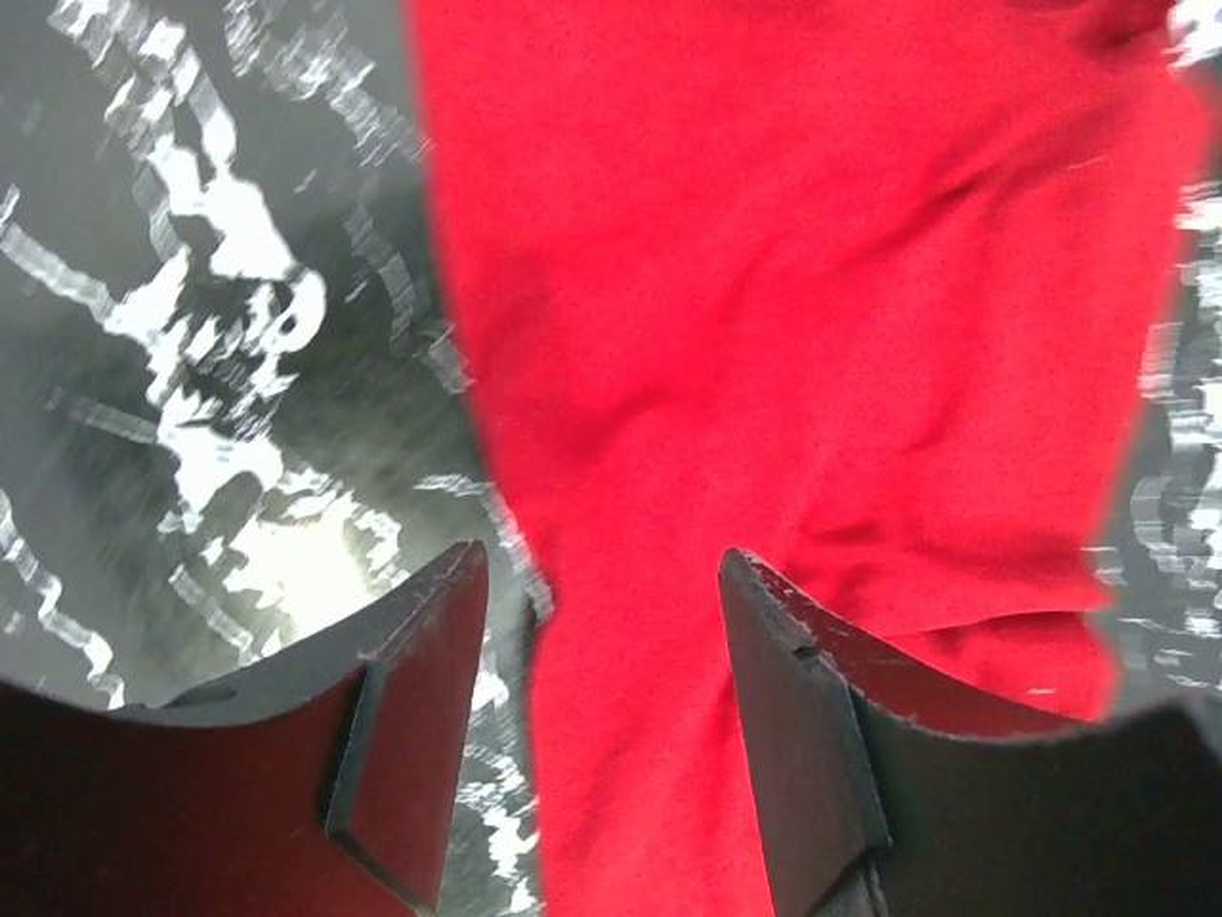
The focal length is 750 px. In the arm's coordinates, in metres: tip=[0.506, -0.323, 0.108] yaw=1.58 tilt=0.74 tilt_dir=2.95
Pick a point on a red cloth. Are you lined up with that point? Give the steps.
Red cloth: at (808, 272)
Going straight down, the gripper lands at: (558, 488)
Offset right in the picture: about 0.077 m
Offset up in the picture: about 0.067 m
Picture right, in the arm's axes = (cos(yaw), sin(yaw)) = (cos(1.58), sin(1.58)) = (-0.009, 1.000)
Picture up, in the arm's axes = (-sin(yaw), cos(yaw)) = (-1.000, -0.009)
Move = offset right * picture right + offset up * picture up = 0.077 * (-0.009, 1.000) + 0.067 * (-1.000, -0.009) = (-0.068, 0.076) m
New position = tip + move = (0.506, -0.323) + (-0.068, 0.076) = (0.438, -0.247) m
Distance to move = sqrt((-0.068)^2 + 0.076^2) = 0.102 m
Lined up (within 0.02 m)? 0.102 >= 0.02, so no
